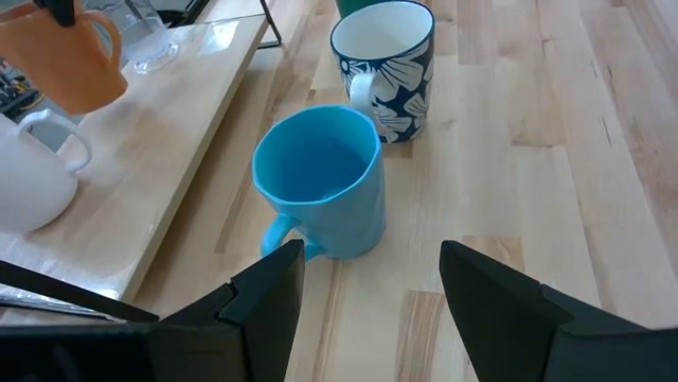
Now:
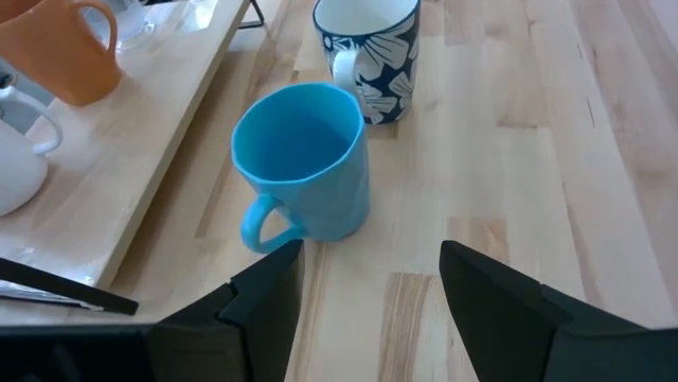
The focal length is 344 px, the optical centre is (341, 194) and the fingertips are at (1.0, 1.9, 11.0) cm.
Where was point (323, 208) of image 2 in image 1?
[341, 227]
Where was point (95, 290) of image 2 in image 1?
[118, 303]
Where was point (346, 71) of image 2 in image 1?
[363, 94]
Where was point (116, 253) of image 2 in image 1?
[139, 267]
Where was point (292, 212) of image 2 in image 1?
[311, 231]
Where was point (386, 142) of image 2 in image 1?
[400, 161]
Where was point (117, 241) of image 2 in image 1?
[140, 255]
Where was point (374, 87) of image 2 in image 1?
[389, 108]
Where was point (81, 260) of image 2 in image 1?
[106, 273]
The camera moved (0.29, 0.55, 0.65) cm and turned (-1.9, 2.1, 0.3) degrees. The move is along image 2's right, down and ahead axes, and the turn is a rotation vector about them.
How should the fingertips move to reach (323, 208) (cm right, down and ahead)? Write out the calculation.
Match in image 1: (341, 227)
Lens distortion: small
Corrected for the turn = (341, 227) rotated by (1.9, -2.1, -0.3) degrees = (329, 216)
Shift in y = 216 − 208 = 8 px, too small to triangulate
Estimated depth ≈ 22.7 cm
Right of the camera = (x − centre x) × depth / focal length = (323 − 341) × 22.7 / 344 = -1.2 cm
Down from the camera = (y − centre y) × depth / focal length = (208 − 194) × 22.7 / 344 = 0.9 cm
From the fingertips = (right, down, depth) − fingertips = (-1.2, 0.9, 22.7) − (1.0, 1.9, 11.0) = (-2.2, -1.0, 11.7) cm
Between the fingers? no
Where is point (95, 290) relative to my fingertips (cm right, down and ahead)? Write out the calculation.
Match in image 1: (118, 303)
Lens distortion: small
Corrected for the turn = (118, 303) rotated by (1.9, -2.1, -0.3) degrees = (103, 294)
Shift in x = 103 − 95 = 8 px, too small to triangulate
Estimated depth ≈ 24.5 cm
Right of the camera ≈ -17.8 cm
Down from the camera ≈ 6.9 cm
From the fingertips = (right, down, depth) − fingertips = (-17.8, 6.9, 24.5) − (1.0, 1.9, 11.0) = (-18.8, 5.0, 13.5) cm
Between the fingers? no
